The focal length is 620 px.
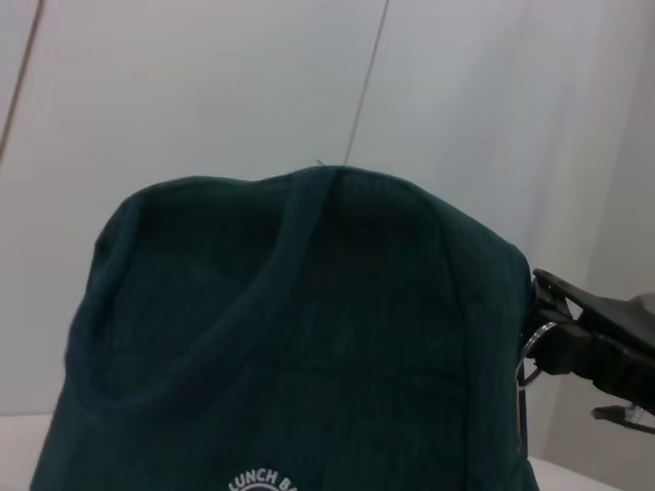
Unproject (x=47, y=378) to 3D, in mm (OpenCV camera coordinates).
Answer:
(-214, 102, 493)

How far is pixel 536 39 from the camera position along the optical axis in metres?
1.056

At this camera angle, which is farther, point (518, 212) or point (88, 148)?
point (518, 212)

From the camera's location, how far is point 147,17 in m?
0.493

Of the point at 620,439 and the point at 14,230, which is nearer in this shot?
the point at 14,230

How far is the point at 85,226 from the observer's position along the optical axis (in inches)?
19.23

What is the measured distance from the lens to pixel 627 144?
1.590m

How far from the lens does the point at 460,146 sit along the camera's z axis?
92.5 cm

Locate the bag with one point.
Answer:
[307, 339]

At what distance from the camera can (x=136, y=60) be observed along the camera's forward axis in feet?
1.619

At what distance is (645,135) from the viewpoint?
1565 millimetres

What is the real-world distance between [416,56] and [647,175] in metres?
1.024

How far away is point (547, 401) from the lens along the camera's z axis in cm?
156.0

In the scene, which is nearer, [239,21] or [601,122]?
[239,21]

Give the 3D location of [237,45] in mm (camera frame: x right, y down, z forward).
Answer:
(-75, -184, 568)

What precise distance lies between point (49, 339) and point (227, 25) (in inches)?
11.99

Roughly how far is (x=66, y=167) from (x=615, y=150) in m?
1.443

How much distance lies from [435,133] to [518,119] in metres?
0.271
